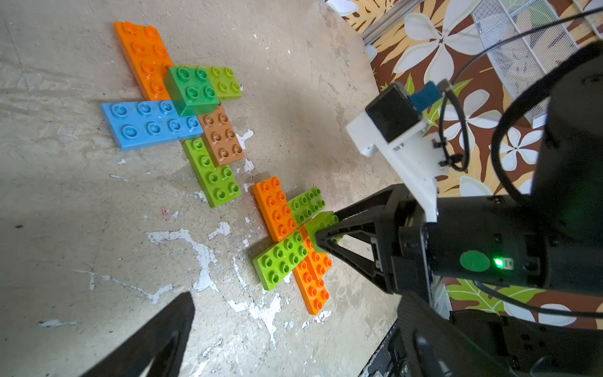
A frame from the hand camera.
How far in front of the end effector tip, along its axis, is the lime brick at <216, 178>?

12 cm

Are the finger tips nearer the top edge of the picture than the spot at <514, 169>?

No

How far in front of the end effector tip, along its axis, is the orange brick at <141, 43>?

14 cm

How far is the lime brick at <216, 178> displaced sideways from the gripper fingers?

Left 8 cm

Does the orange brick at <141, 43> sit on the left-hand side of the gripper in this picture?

Yes

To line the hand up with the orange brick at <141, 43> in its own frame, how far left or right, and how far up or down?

Left 13 cm / up 11 cm

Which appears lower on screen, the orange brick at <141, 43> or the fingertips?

The fingertips

